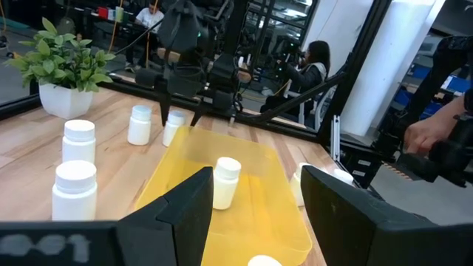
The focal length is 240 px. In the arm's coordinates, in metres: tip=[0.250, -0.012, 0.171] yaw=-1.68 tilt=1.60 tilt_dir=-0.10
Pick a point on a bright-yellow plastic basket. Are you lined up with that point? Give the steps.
Bright-yellow plastic basket: at (259, 228)
Going straight down, the gripper lands: below the image
Gap right in the image ~ 0.069 m
Gap up in the image ~ 0.187 m
Image right, in the arm's axes = (cos(yaw), sin(yaw)) = (cos(-1.68), sin(-1.68)) = (-0.109, -0.994)
Image up, in the arm's axes = (-sin(yaw), cos(yaw)) = (0.994, -0.109)
Move = gap right * image right + gap up * image up = 0.069 * (-0.109, -0.994) + 0.187 * (0.994, -0.109) = (0.178, -0.089) m
Target = tip + move = (0.250, -0.012) + (0.178, -0.089) = (0.428, -0.101) m
Distance to move = sqrt(0.178**2 + (-0.089)**2) = 0.199 m
Lined up (within 0.02 m)? 0.199 >= 0.02, so no
